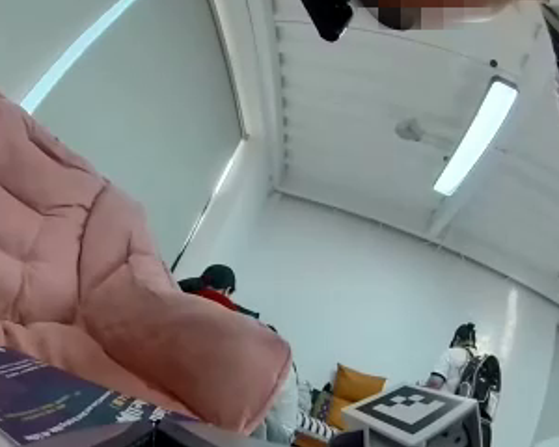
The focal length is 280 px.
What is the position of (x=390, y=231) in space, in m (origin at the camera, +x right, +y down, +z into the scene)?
(1.341, 0.071, 3.674)

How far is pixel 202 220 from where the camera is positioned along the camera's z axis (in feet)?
8.132

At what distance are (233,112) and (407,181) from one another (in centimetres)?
190.9

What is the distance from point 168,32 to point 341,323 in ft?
9.623

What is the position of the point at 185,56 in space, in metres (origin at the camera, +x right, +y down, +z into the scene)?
(-0.495, -1.072, 1.668)

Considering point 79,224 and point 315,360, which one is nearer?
point 79,224

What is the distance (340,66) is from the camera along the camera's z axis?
7.922 ft

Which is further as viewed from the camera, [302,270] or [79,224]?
[302,270]

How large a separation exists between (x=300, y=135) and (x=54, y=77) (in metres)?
2.614

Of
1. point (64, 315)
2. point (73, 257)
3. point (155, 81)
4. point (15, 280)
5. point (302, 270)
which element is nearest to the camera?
point (15, 280)

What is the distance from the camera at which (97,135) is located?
111.4 centimetres

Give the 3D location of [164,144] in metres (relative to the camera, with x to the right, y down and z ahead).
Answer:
(-0.667, -0.519, 1.675)

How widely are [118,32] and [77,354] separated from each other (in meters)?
1.427

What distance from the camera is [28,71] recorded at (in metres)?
0.714

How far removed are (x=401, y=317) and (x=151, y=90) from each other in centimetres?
315.7

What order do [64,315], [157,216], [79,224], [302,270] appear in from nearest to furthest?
[64,315], [79,224], [157,216], [302,270]

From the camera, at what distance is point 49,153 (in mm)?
515

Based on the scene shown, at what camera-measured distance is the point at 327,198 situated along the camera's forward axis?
375.7cm

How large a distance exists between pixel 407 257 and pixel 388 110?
5.528ft

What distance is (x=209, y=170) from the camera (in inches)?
94.99

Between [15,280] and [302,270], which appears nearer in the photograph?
[15,280]

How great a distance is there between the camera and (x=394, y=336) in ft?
10.004

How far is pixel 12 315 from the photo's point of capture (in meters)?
0.291
